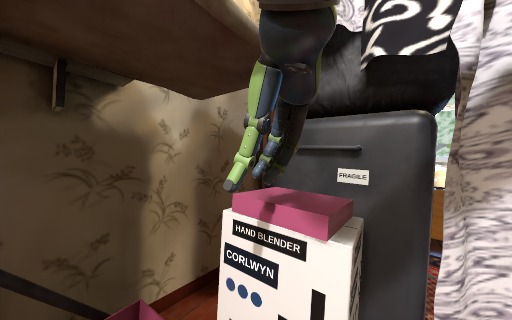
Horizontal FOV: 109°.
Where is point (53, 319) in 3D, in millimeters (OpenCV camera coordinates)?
(-546, 430, 497)

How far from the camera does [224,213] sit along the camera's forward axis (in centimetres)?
29.7

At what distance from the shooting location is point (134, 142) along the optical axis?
625 millimetres

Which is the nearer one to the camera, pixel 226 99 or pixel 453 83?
pixel 453 83

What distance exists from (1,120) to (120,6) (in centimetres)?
44.8

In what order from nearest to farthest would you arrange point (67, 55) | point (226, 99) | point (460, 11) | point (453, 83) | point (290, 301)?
point (290, 301) → point (460, 11) → point (453, 83) → point (67, 55) → point (226, 99)

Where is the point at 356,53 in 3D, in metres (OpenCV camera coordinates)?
(0.214, -0.227, 0.393)

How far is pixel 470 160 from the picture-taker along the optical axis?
0.286 m

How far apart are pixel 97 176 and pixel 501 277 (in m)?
0.892

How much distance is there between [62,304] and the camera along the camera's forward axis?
321 mm

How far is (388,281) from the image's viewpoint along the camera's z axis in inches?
13.87

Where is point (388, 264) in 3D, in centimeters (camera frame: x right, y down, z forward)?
(25.4, 20.0, 35.3)

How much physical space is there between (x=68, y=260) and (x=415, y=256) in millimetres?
837

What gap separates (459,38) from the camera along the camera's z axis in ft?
0.808

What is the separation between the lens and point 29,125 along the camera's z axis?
1.473ft

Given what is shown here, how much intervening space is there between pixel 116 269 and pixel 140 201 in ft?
0.730

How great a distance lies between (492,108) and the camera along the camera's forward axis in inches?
10.80

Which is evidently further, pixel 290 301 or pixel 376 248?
pixel 376 248

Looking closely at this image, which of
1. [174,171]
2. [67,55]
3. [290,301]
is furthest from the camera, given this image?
[174,171]

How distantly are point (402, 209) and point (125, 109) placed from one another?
2.578 ft

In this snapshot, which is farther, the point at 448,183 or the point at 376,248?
the point at 376,248

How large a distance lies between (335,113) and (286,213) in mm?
321

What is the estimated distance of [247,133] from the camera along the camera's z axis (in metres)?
0.180
